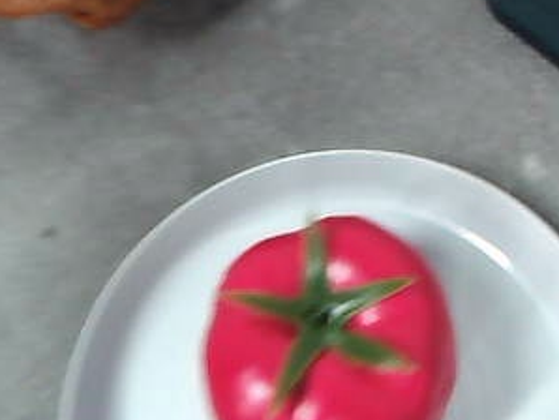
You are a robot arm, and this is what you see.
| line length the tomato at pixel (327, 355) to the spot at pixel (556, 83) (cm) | 15 |
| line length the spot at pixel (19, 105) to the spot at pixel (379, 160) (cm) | 17 |
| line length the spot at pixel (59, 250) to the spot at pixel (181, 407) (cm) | 9 |
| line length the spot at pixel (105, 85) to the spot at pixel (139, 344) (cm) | 12 |
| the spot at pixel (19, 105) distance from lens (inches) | 15 |
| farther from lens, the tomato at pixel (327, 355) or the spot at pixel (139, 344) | spot at pixel (139, 344) |
